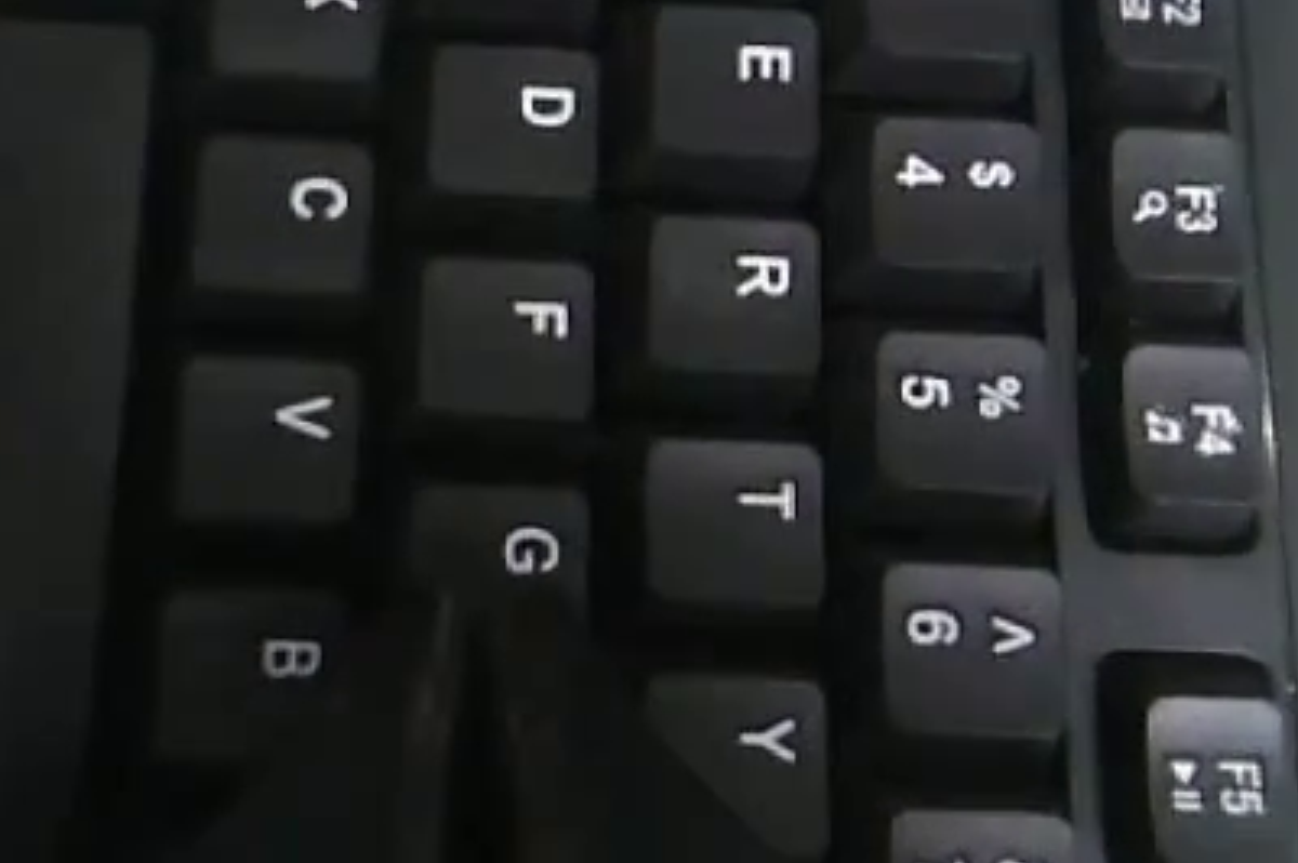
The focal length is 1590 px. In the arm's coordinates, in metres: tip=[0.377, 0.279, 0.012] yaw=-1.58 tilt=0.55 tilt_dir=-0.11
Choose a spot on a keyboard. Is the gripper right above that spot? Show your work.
Keyboard: at (666, 128)
Going straight down, the gripper lands at: (471, 783)
Gap right in the picture ≈ 0.017 m
Gap up in the picture ≈ 0.053 m
Picture right, in the arm's axes = (cos(yaw), sin(yaw)) = (cos(-1.58), sin(-1.58)) = (-0.009, -1.000)
Picture up, in the arm's axes = (-sin(yaw), cos(yaw)) = (1.000, -0.009)
Move = gap right * picture right + gap up * picture up = 0.017 * (-0.009, -1.000) + 0.053 * (1.000, -0.009) = (0.053, -0.017) m
Goal = tip + move = (0.377, 0.279) + (0.053, -0.017) = (0.430, 0.262) m
Distance to move = sqrt(0.053^2 + (-0.017)^2) = 0.056 m
Lined up (within 0.02 m)? 0.056 >= 0.02, so no
